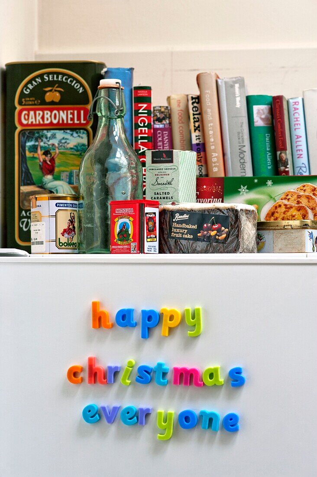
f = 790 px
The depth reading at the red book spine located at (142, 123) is 156 centimeters.
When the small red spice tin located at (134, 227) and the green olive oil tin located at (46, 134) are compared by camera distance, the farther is the green olive oil tin.
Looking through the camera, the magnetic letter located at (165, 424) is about 130 centimeters away.
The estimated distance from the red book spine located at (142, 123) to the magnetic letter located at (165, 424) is 59 centimeters.
